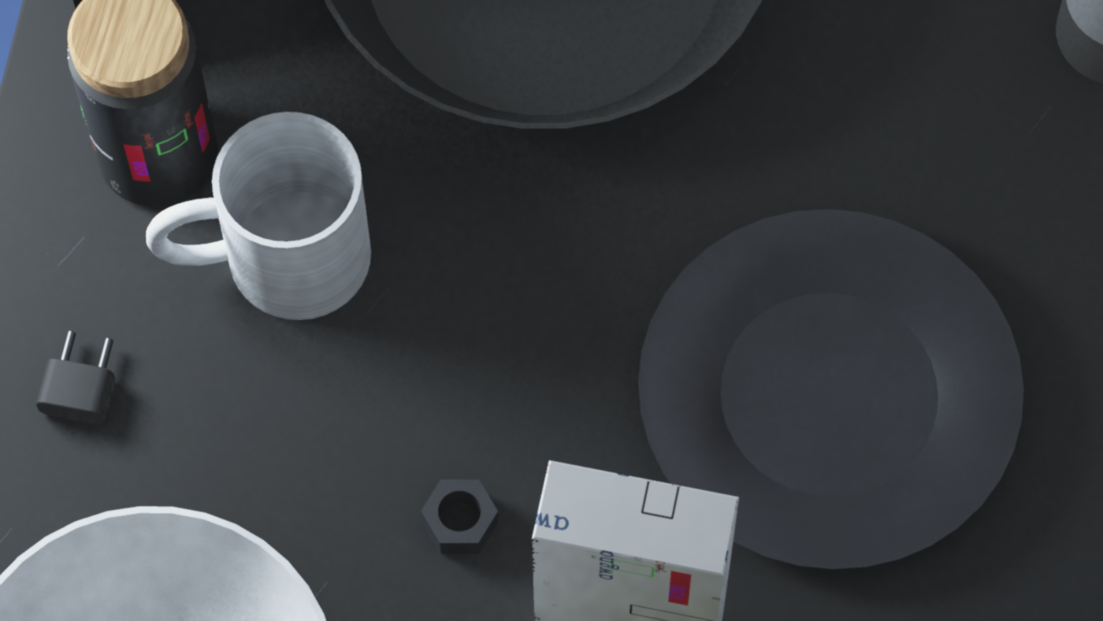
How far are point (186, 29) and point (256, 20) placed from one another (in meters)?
0.158

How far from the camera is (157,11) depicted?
1.664m

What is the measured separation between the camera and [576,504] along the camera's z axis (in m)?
1.530

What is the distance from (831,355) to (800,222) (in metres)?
0.069

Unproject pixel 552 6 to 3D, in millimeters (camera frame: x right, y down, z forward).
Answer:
(1, -156, 1816)

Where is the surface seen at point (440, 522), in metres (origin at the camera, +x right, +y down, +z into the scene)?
(-0.053, 0.102, 1.697)

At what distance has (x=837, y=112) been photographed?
179.7 centimetres

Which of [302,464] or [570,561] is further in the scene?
[302,464]

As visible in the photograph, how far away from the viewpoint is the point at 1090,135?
1.792 m

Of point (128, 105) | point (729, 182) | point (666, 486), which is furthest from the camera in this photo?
point (729, 182)

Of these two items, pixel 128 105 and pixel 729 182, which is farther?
pixel 729 182

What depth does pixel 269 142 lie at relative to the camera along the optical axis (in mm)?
1718

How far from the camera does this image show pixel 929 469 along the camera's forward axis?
1716mm

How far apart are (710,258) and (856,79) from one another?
13.1 centimetres

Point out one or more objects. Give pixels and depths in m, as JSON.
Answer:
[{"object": "mug", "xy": [281, 202], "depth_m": 1.775}, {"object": "plate", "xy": [833, 387], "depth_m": 1.736}]

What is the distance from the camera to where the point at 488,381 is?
1.743 meters

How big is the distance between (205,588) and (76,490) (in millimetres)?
88

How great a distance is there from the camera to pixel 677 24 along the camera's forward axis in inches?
71.33
